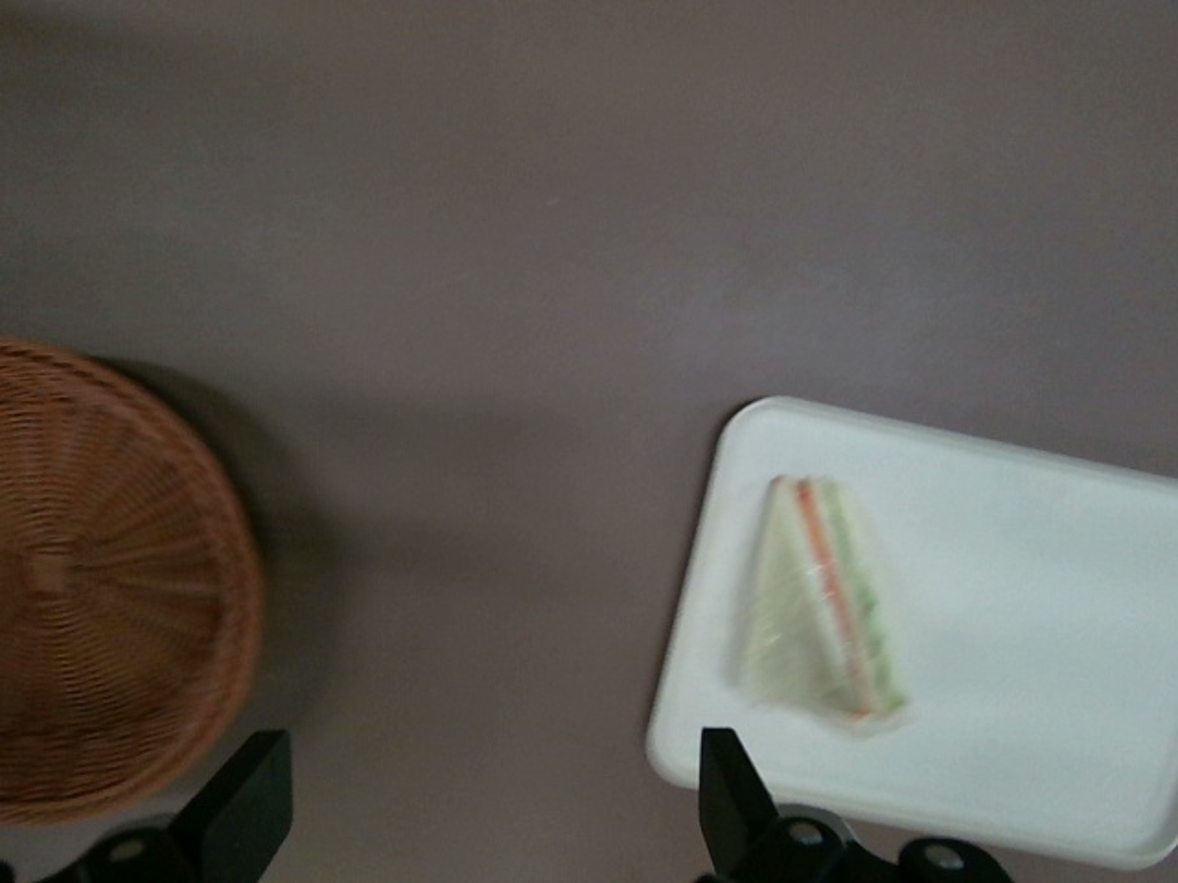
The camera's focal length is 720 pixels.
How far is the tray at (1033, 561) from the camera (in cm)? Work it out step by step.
Real span ≈ 27.3 cm
Edge pixels: (905, 826), (980, 440)
Span in the image = √((980 − 905)² + (826 − 440)²) = 393 px
Depth = focal length × real span / span in the image = 720 × 27.3 / 393 = 50.0 cm
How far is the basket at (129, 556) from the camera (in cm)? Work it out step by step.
Real span ≈ 25.2 cm
Edge pixels: (131, 381), (131, 801)
Span in the image = 801 − 381 = 420 px
Depth = focal length × real span / span in the image = 720 × 25.2 / 420 = 43.2 cm
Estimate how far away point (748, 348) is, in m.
0.450
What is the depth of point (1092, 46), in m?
0.427
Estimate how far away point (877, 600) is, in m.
0.472
